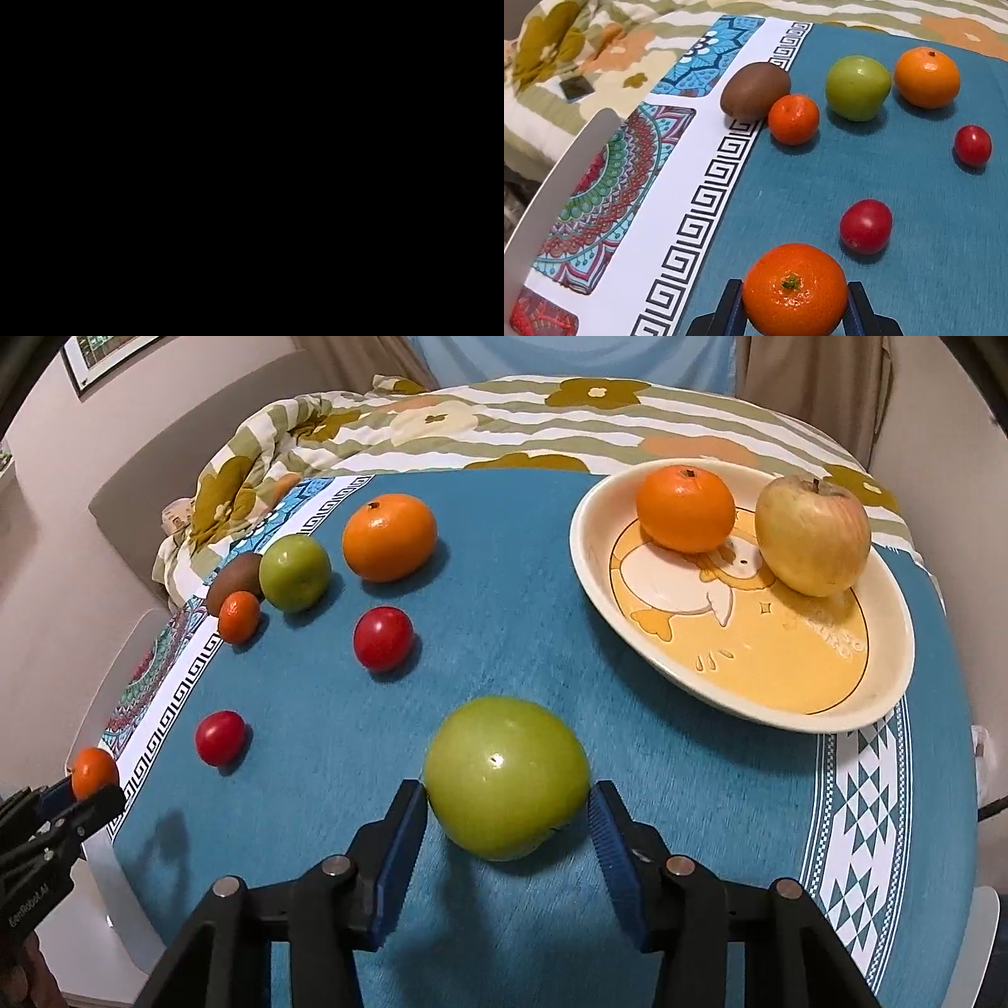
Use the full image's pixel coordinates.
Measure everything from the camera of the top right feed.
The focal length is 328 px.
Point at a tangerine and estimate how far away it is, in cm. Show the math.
Pixel: (793, 293)
Edge pixels: (742, 294), (847, 294)
Size in pixels = 847 − 742 = 105 px
Actual size ≈ 3.4 cm
Depth = focal length × actual size / size in pixels = 328 × 3.4 / 105 = 10.6 cm
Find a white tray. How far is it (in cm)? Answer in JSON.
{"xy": [547, 221], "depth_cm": 19.1}
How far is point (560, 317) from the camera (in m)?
0.166
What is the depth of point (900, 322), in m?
0.169
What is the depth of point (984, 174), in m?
0.227
